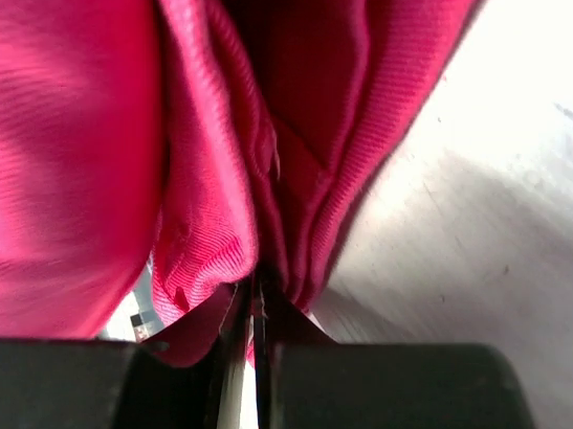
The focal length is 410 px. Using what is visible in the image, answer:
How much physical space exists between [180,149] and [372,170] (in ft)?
0.156

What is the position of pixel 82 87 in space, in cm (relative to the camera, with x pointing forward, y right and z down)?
(7.1, -3.6, -2.2)

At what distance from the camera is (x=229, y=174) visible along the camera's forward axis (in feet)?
0.309

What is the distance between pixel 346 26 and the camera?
7.7 centimetres

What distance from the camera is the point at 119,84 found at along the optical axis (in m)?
0.076

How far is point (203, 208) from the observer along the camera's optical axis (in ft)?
0.373

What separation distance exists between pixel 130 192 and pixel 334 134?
5.0 cm

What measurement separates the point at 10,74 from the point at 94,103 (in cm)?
1.4

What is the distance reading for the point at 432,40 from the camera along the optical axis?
2.66 inches

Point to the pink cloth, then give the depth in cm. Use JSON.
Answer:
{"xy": [224, 244], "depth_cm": 11.5}

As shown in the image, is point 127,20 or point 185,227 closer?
point 127,20

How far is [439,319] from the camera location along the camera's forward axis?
88 mm

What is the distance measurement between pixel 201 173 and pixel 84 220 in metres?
0.030

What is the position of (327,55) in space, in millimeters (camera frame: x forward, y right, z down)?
(83, 8, -32)

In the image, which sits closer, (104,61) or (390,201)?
(104,61)

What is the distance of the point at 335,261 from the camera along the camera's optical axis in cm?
11.8

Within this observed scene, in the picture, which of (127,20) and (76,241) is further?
(76,241)

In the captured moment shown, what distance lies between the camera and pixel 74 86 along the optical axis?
70 mm
